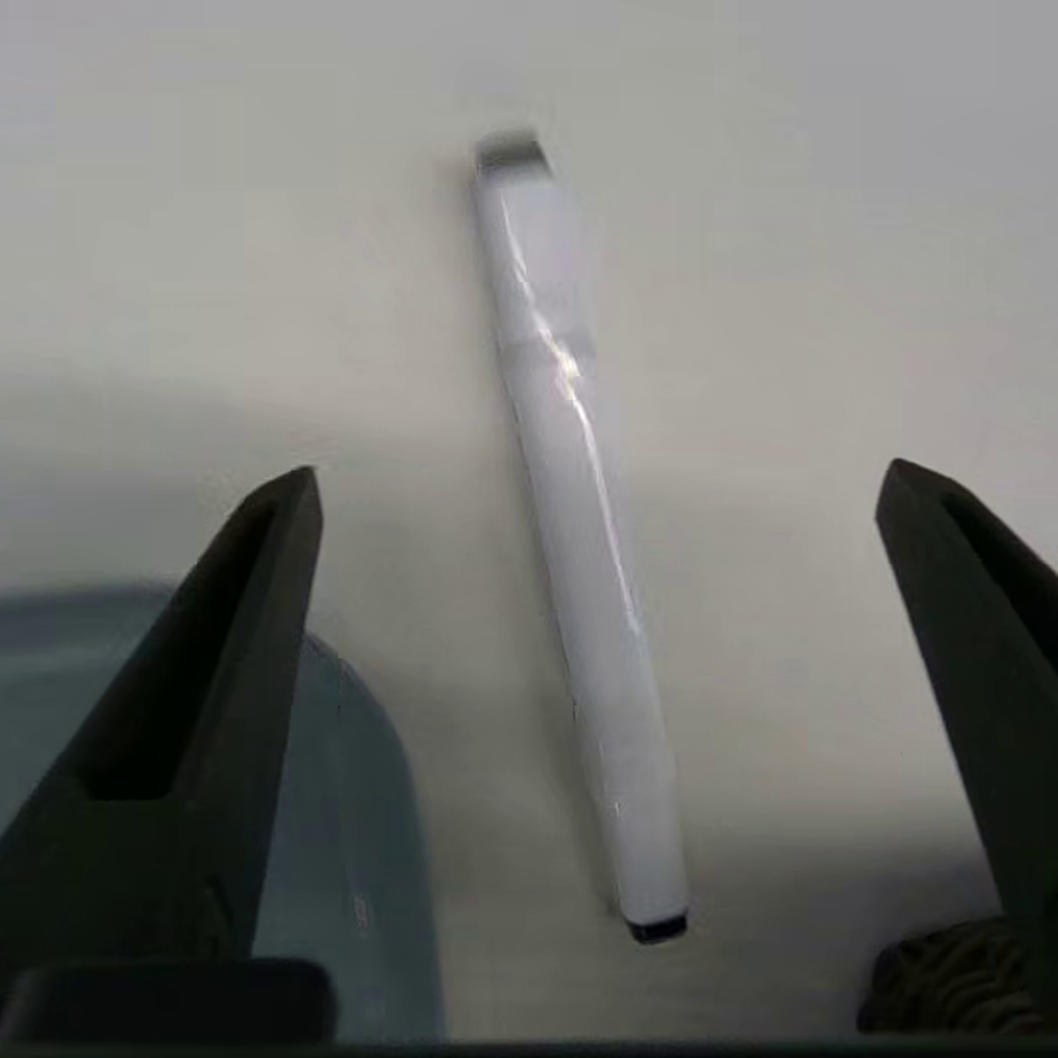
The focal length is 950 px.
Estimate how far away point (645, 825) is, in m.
0.185
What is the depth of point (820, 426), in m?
0.198
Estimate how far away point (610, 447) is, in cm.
18.6
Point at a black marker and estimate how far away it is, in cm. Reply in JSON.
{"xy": [573, 515], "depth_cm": 17.9}
